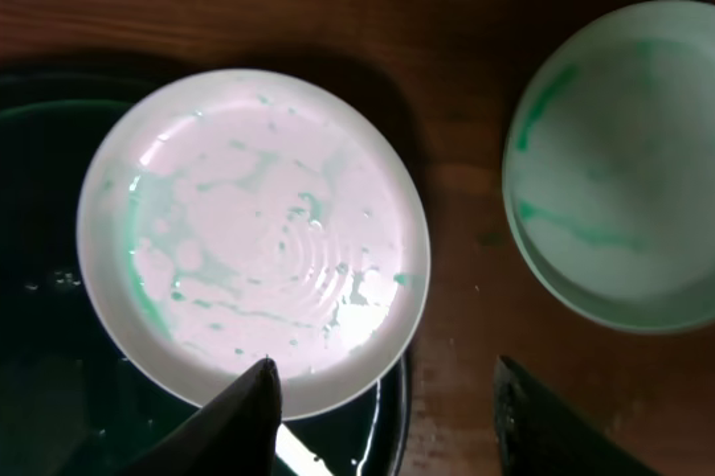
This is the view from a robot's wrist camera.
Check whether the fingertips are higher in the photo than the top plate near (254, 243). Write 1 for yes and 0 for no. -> 0
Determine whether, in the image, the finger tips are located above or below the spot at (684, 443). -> above
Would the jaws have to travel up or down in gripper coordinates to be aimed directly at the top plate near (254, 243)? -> down
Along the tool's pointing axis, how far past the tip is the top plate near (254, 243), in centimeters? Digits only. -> 14.0
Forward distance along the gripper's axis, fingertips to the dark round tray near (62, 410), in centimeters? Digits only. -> 11.3
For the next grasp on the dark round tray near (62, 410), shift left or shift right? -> left
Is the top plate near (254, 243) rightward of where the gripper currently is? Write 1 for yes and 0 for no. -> 0
